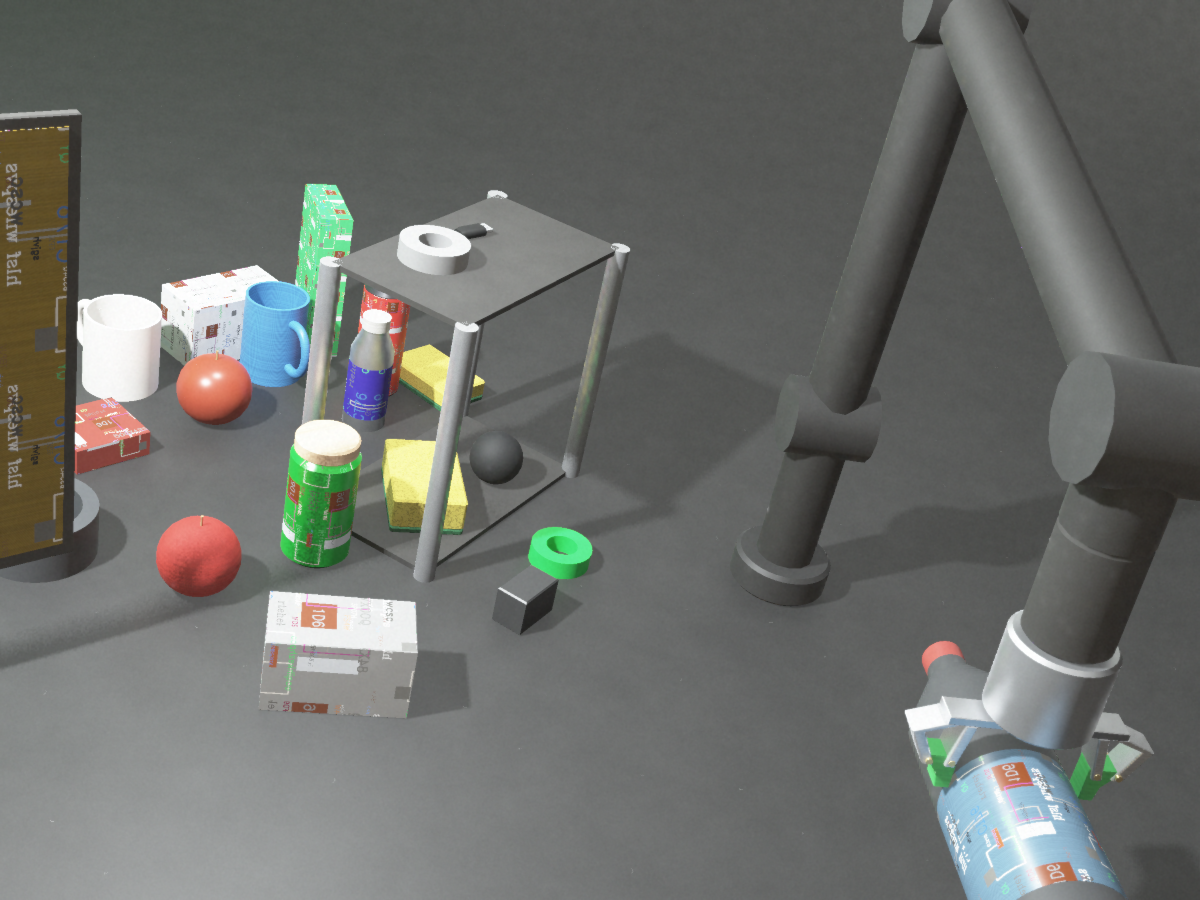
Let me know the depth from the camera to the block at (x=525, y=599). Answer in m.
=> 1.38 m
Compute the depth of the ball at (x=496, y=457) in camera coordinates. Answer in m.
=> 1.56 m
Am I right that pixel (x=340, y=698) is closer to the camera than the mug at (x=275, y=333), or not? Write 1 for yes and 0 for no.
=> 1
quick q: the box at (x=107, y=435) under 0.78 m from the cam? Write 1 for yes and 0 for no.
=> 0
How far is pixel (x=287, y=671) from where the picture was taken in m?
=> 1.23 m
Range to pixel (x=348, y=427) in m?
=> 1.40 m
